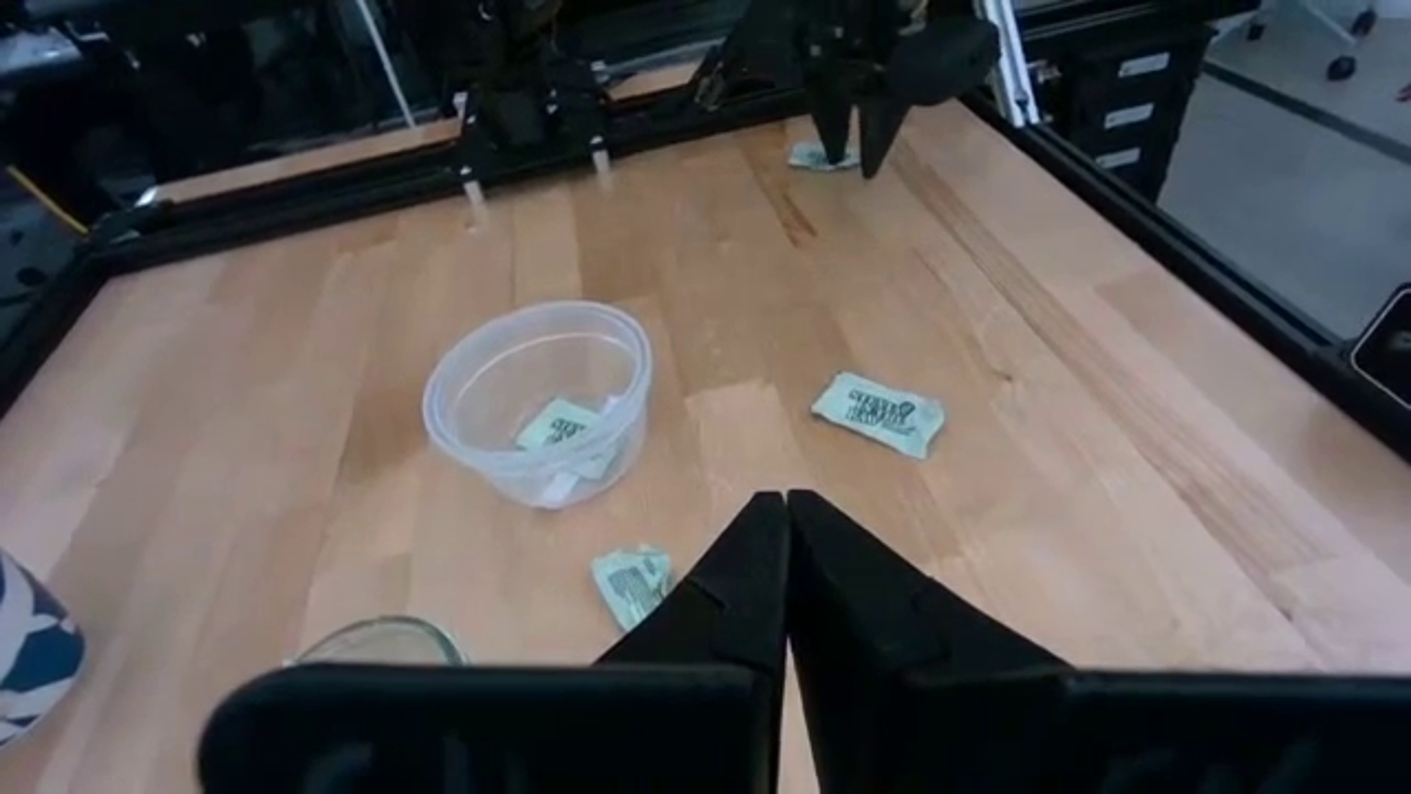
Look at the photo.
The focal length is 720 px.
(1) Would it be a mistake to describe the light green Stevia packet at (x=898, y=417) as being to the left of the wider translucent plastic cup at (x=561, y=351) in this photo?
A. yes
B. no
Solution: A
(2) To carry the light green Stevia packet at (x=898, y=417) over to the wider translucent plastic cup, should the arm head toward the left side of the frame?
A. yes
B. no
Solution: A
